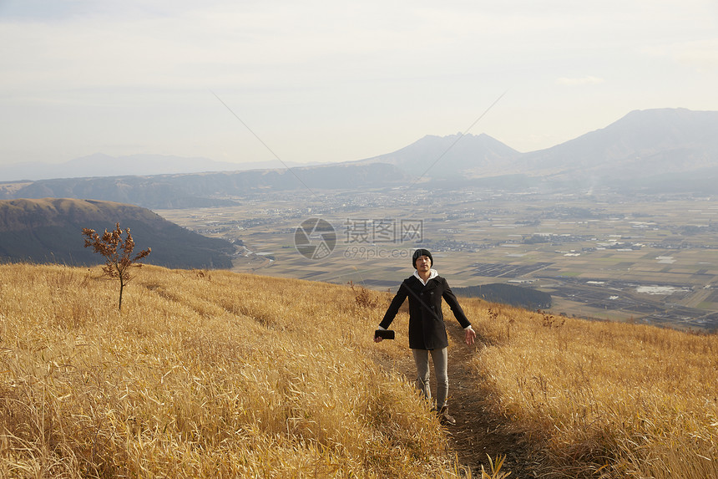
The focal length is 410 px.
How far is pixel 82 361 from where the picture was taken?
15.8 ft

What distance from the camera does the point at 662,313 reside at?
56094 millimetres

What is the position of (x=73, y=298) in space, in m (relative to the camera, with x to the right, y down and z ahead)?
(-6.37, 1.31, 9.10)

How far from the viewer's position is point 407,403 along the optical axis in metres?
4.85

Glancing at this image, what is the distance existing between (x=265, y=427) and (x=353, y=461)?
1047mm

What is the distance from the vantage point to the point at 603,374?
752 centimetres

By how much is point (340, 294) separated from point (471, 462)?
12.4m

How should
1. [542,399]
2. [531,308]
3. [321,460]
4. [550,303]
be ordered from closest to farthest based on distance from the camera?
1. [321,460]
2. [542,399]
3. [531,308]
4. [550,303]

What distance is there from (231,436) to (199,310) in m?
8.07

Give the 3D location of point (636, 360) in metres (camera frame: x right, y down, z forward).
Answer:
(6.31, 2.75, 9.27)

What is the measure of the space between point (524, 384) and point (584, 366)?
262 centimetres

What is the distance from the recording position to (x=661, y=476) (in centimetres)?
304

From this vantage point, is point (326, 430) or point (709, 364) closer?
point (326, 430)

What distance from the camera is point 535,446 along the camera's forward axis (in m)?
4.58

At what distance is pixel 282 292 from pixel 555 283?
74940 mm

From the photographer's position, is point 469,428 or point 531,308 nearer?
point 469,428

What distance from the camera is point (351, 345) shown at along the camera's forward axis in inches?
320

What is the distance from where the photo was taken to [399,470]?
3.77 metres

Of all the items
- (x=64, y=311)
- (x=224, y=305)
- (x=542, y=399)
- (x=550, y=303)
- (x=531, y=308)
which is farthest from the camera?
(x=550, y=303)

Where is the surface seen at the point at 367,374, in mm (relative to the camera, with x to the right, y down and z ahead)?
(118, 1812, 5492)

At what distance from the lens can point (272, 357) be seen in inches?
220

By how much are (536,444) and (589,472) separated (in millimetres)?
812

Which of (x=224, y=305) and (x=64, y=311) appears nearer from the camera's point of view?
(x=64, y=311)
